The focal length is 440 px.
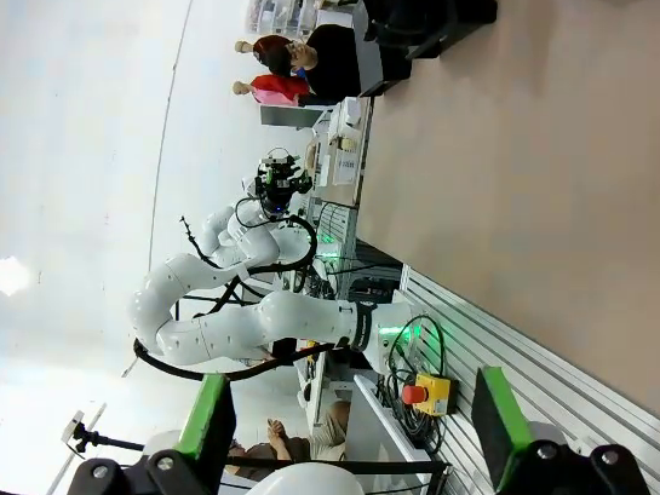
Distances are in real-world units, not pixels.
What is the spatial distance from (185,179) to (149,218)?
598mm

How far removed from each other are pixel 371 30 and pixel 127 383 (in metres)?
4.057

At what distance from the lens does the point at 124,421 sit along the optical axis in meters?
3.184

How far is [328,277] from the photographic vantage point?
7.600 feet

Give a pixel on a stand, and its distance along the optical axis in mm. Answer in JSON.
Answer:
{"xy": [428, 10], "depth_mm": 588}

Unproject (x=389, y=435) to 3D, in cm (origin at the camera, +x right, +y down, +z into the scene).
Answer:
(14.3, 45.6, 99.1)

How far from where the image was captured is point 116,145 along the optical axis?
4474 millimetres

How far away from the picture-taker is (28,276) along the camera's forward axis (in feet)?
13.957

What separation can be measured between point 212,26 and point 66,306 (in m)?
3.738

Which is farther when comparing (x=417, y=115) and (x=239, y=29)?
(x=239, y=29)

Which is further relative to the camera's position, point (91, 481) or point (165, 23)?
point (165, 23)

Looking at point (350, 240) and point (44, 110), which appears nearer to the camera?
point (350, 240)

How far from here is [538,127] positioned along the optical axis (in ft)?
1.437

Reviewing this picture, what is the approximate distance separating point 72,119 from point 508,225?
5173 millimetres

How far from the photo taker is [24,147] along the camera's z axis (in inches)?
163.22

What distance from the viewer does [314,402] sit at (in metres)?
2.379

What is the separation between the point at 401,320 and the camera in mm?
1090

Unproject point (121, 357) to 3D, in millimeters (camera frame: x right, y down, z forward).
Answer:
(-2232, 1163, 4220)
